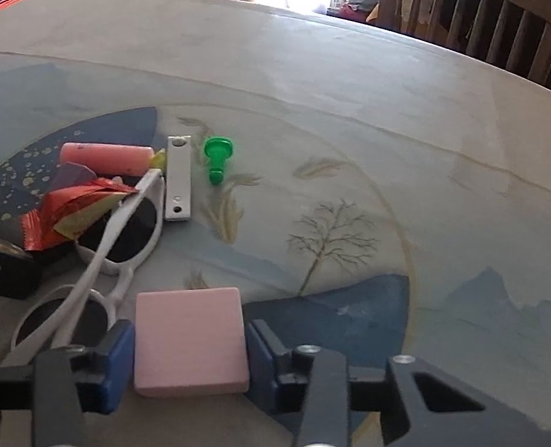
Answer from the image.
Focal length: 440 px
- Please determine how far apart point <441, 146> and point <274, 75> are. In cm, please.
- 13.2 centimetres.
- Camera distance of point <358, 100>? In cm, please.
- 30.2 centimetres.
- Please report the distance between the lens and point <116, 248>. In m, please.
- 0.182 metres.
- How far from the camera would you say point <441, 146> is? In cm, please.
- 27.3 centimetres.
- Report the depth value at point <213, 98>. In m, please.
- 0.289 metres.
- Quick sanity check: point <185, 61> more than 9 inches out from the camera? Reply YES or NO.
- YES.
